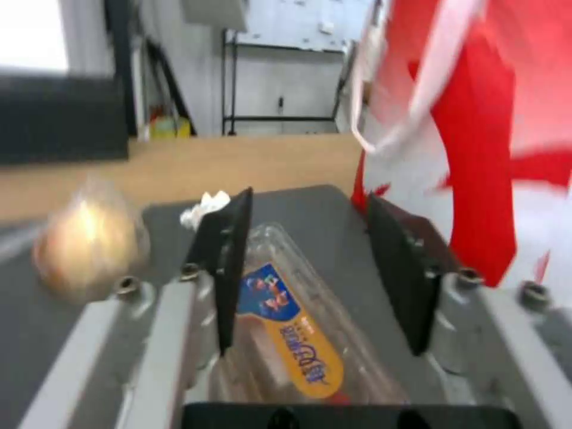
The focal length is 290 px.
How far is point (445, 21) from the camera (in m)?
0.23
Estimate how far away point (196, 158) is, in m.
0.58
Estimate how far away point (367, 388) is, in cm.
23.9
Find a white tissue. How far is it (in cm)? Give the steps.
Pixel: (191, 218)
Opposite edges: (183, 226), (223, 192)
Size in the image = √((223 - 183)² + (226 - 192)²) = 52 px
True size ≈ 6.5 cm
Distance = focal length · true size / size in the image = 290 · 6.5 / 52 = 36.2 cm
